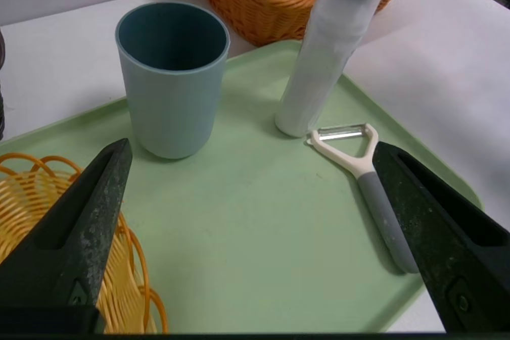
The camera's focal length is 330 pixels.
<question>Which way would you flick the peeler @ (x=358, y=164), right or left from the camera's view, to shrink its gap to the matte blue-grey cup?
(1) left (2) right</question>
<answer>1</answer>
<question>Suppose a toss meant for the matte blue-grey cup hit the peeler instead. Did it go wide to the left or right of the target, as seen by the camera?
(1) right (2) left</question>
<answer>1</answer>
